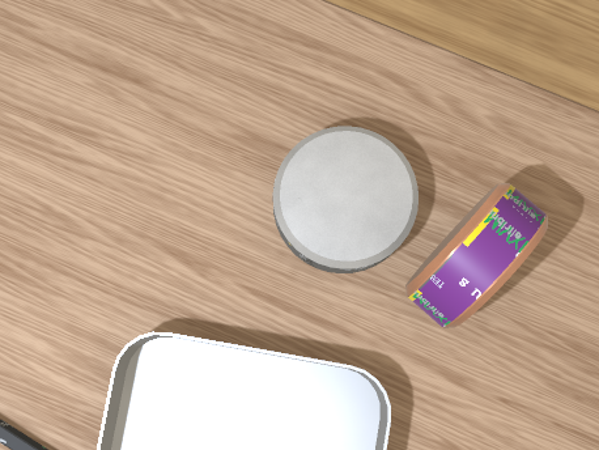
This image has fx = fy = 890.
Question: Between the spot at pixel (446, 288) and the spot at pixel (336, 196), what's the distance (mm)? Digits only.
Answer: 87

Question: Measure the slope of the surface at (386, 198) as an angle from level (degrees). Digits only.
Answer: 0

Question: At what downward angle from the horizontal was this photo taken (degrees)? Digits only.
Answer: 81

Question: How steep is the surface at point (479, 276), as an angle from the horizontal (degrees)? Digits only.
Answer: 22

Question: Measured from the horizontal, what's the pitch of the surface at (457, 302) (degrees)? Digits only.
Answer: 50

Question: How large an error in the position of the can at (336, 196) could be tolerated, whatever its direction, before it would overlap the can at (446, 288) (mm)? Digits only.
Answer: 17

